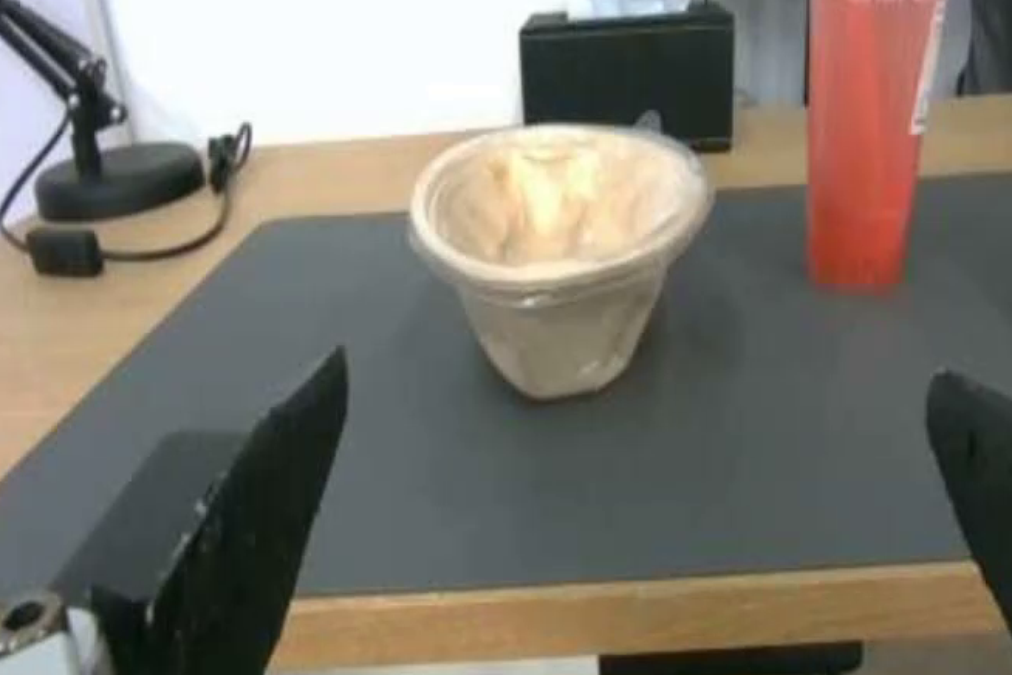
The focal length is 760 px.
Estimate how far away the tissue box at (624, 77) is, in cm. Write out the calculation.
Physical span ≈ 19.1 cm
Edges: (522, 77), (732, 77)
Span in the image = 732 − 522 = 210 px
Depth = focal length × physical span ÷ span in the image = 760 × 19.1 ÷ 210 = 69.1 cm
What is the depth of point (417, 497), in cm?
32.4
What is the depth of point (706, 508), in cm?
30.5
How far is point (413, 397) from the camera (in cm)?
38.6
